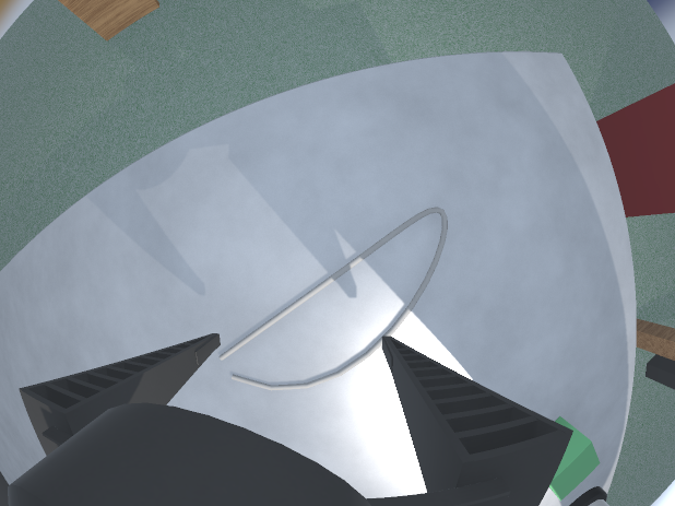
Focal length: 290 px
1. For this photo, is the cube at <573, 462> or the spot at pixel <45, 175> closer to the camera? Answer in a sentence.
Looking at the cube at <573, 462> and the spot at pixel <45, 175>, the camera sits closer to the cube at <573, 462>.
2. Say the depth of the spot at pixel <348, 174>. Answer in a sentence.
Seen from the camera, the spot at pixel <348, 174> lies at a depth of 0.196 metres.
3. From the camera's point of view, is the spot at pixel <606, 98> or the spot at pixel <35, 261> farther away? Answer in a sentence.
Between the spot at pixel <35, 261> and the spot at pixel <606, 98>, the more distant from the lens is the spot at pixel <606, 98>.
4. How far away does the spot at pixel <625, 199> sit from the point where this was shot? Answer in a sentence.
The z-distance from the camera to the spot at pixel <625, 199> is 0.883 metres.
5. closer one? the spot at pixel <495, 156> / the spot at pixel <327, 24>
Answer in a sentence.
Weighing the spot at pixel <495, 156> against the spot at pixel <327, 24> for camera distance, the nearer is the spot at pixel <495, 156>.
6. Report the point-to-point distance between the cube at <573, 462> and the spot at pixel <45, 175>. Answer in a sentence.
As the crow flies, the cube at <573, 462> to the spot at pixel <45, 175> is 2.344 metres.
7. In the actual world, the spot at pixel <327, 24> is how far from the spot at pixel <348, 174>? Answer in a sentence.
distance from the spot at pixel <327, 24> to the spot at pixel <348, 174> is roughly 1.336 metres
8. I'd like to know the distance between the spot at pixel <35, 261> and the spot at pixel <495, 156>. Answer in a sentence.
distance from the spot at pixel <35, 261> to the spot at pixel <495, 156> is roughly 0.476 metres
